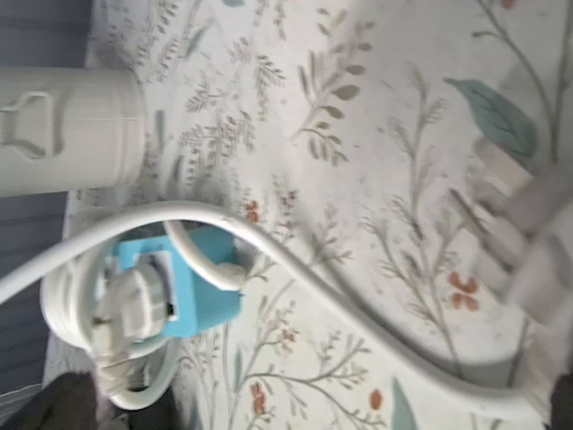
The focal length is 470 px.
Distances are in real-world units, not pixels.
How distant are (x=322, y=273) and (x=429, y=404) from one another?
6.3 cm

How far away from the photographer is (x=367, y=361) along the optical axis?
0.633 feet

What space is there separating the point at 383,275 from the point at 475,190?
52mm

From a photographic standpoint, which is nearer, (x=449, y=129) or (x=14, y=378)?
(x=449, y=129)

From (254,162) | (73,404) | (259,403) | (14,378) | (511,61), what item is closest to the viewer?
(73,404)

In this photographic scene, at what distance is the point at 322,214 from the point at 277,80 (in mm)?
62

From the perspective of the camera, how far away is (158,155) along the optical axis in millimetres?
352

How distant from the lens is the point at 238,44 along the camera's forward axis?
0.795ft

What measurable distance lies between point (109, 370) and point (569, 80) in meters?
0.23

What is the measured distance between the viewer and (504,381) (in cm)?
14.4

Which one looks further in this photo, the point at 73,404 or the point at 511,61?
the point at 511,61

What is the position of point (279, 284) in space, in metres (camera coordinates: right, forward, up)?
(-0.002, 0.237, -0.029)

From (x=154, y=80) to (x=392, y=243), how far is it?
0.793ft

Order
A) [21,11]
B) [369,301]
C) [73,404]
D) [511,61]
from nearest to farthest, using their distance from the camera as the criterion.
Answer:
[73,404], [511,61], [369,301], [21,11]

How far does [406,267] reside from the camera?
16.8 centimetres

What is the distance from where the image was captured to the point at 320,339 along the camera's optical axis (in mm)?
216

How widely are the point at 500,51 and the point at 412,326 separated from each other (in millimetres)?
92

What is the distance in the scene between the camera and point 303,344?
8.92 inches

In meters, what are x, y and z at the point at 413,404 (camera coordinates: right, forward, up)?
(0.045, 0.175, -0.060)

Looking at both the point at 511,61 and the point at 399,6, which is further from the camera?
the point at 399,6

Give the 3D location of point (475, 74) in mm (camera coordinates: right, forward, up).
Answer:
(56, 132, 39)

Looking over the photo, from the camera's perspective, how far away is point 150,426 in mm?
349

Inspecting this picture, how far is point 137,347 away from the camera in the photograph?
258 mm
